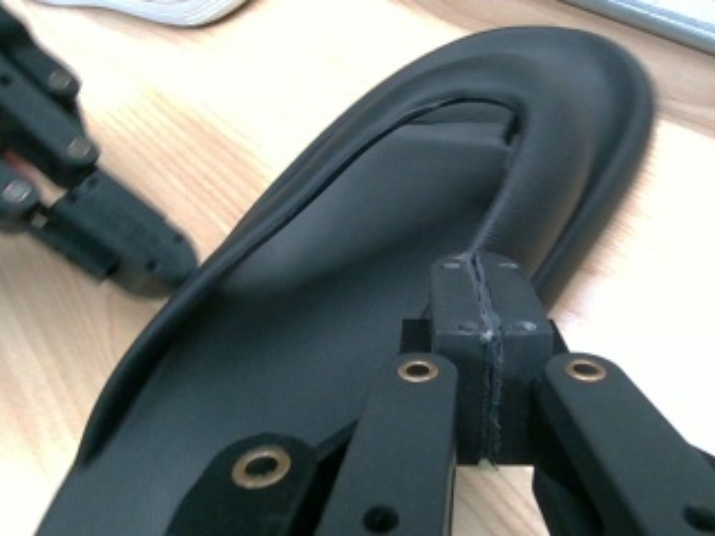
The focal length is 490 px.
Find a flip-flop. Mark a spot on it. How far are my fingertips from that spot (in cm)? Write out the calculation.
Where the fingertips would meet: at (470, 295), depth ≈ 11.2 cm
Flip-flop: at (477, 159), depth ≈ 18.5 cm
Ahead = object depth - fingertip depth = 18.5 - 11.2 = 7.3 cm
Right of the fingertips ≈ 0.8 cm
Down from the fingertips ≈ -4.8 cm
Total distance = sqrt(ahead^2 + right^2 + down^2) = sqrt(7.3^2 + 0.8^2 + (-4.8)^2) = 8.8 cm
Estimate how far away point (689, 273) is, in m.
0.159
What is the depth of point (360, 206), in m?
0.186
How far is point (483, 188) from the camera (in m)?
0.181
